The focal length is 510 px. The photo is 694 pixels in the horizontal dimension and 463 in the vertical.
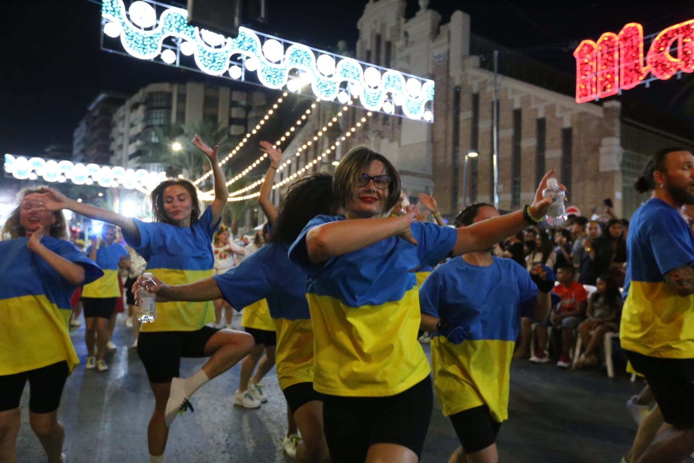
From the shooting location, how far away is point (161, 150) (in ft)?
104

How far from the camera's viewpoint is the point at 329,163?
117ft

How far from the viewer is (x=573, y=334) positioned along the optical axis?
26.4 ft

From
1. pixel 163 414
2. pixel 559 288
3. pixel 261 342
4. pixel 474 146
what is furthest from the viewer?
pixel 474 146

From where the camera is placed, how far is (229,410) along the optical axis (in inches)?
214

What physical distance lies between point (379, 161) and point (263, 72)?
8.53m

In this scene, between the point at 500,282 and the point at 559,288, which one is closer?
the point at 500,282

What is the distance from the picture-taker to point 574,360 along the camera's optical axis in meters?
7.80

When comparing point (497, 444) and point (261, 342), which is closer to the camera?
point (497, 444)

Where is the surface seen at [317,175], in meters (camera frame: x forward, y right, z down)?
(2.89, -0.16, -0.31)

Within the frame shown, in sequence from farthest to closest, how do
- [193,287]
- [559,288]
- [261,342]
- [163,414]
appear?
[559,288] > [261,342] > [163,414] > [193,287]

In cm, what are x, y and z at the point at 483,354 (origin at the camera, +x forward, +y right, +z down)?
(290, 77, 69)

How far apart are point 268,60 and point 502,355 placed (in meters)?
8.47

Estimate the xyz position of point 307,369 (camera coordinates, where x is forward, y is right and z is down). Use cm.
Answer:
(294, -22, 79)

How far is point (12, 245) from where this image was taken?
3270 mm

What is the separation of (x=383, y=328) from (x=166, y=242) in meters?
2.19

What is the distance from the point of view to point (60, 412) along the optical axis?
5.32 meters

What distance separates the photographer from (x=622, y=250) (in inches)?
334

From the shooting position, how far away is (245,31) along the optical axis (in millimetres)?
9547

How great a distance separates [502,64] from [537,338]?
947 inches

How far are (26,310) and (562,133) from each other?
24.7 metres

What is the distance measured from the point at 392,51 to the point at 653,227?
108 feet

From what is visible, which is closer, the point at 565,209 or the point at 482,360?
the point at 565,209
